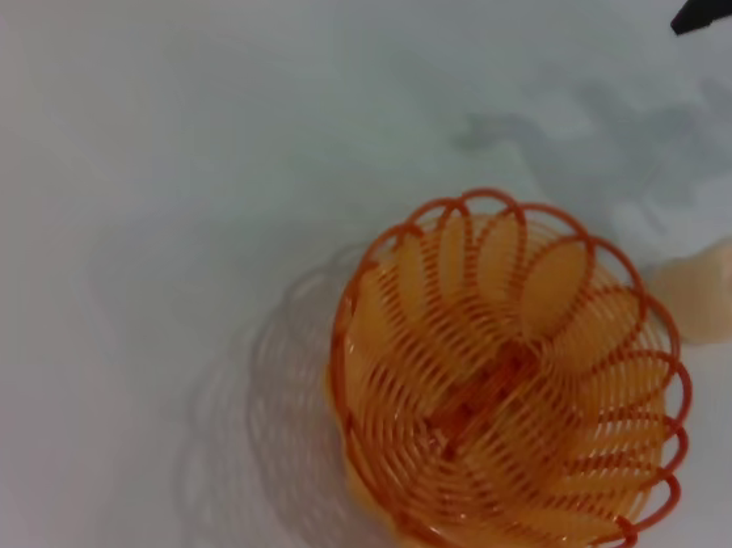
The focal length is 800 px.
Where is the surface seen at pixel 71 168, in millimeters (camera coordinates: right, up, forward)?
(-108, 39, 296)

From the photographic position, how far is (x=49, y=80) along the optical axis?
313mm

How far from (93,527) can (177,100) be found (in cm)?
18.3

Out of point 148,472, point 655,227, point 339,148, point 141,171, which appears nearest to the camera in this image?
point 148,472

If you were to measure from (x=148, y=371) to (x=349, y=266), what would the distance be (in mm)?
103

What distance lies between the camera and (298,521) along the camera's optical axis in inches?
10.38

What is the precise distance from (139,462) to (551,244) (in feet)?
0.635

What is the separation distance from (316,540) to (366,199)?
6.31 inches

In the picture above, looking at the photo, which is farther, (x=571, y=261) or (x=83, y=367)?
(x=571, y=261)

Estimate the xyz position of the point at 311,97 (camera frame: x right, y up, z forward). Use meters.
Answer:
(-0.026, 0.086, 0.388)

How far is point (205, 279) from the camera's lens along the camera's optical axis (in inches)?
11.73

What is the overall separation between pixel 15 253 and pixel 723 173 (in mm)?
483

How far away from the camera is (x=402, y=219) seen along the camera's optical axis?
37.1 cm

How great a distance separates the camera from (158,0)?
0.370 metres

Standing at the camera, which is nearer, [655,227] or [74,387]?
[74,387]

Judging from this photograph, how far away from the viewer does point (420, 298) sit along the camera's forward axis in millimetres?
317

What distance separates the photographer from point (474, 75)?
0.476 meters

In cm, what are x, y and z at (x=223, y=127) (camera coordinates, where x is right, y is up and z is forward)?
(-6.2, 6.4, 34.7)

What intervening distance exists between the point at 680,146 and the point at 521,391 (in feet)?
1.046

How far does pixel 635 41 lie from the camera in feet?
2.051

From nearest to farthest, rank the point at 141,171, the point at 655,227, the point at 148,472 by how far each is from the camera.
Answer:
the point at 148,472 → the point at 141,171 → the point at 655,227

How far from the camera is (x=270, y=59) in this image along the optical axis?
38.8 centimetres

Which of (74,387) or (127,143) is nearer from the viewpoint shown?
(74,387)
